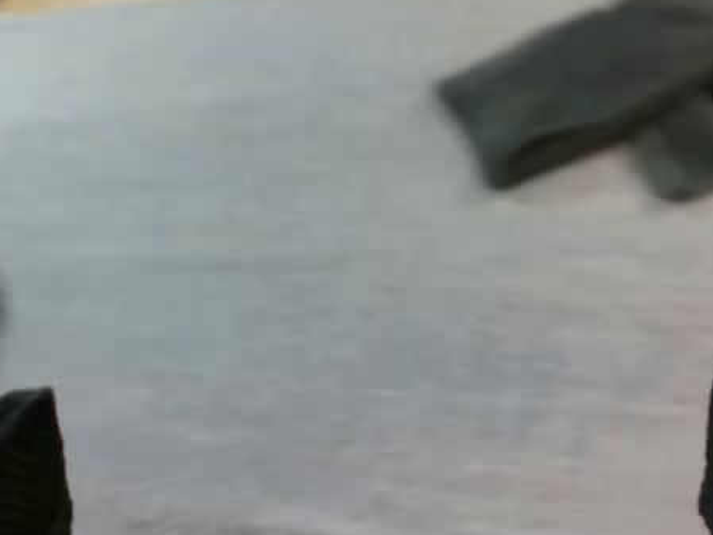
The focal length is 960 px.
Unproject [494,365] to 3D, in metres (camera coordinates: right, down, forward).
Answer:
(0.069, 0.049, 0.487)

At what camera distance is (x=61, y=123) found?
0.766 m

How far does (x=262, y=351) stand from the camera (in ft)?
1.803

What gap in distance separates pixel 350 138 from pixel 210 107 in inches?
5.25

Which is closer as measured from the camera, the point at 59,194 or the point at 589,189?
the point at 589,189

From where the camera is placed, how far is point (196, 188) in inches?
25.83

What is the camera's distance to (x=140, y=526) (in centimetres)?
51.2

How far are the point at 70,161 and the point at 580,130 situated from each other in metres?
0.394

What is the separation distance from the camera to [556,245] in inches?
20.33

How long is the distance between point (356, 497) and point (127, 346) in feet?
0.636

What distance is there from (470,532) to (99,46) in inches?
21.76

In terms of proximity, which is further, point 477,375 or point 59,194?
point 59,194

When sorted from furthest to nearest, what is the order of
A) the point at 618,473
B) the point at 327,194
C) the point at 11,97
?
the point at 11,97
the point at 327,194
the point at 618,473

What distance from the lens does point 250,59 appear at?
28.38 inches

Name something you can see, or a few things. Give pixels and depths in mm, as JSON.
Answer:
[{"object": "crumpled towel", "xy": [651, 91], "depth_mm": 521}]

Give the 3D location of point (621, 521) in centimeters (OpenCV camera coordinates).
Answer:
(11.2, 10.8, 42.1)

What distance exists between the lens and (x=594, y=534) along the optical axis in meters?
0.422

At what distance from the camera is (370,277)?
0.552 m
